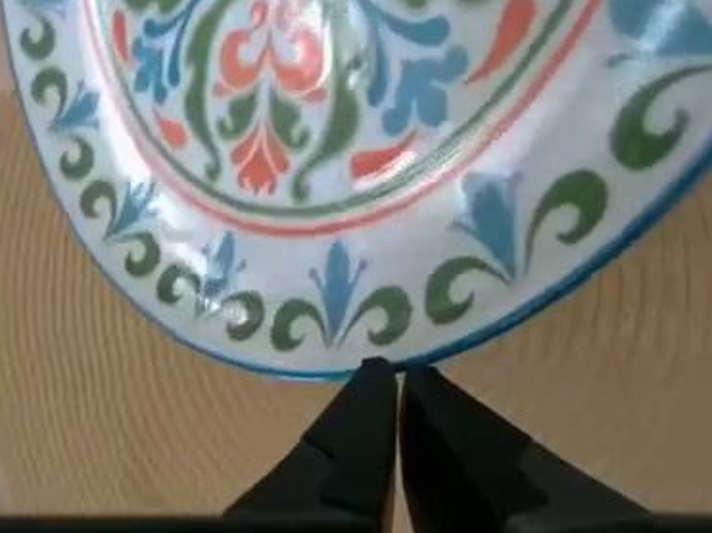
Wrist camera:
**Which is farther away in this picture, point 129,463 or point 545,346?**
point 129,463

**What distance is point 645,418 from the camera at?**
16.8 cm

**Could you estimate how far point 528,438 is from the camera?**
7.3 cm

**how far point 129,463 from point 528,438**
20.2 cm

**Say how far point 693,428 is from point 638,417.**
1.4 cm

**From where this photo was taken, how far away is point 638,369?**
17.0 cm

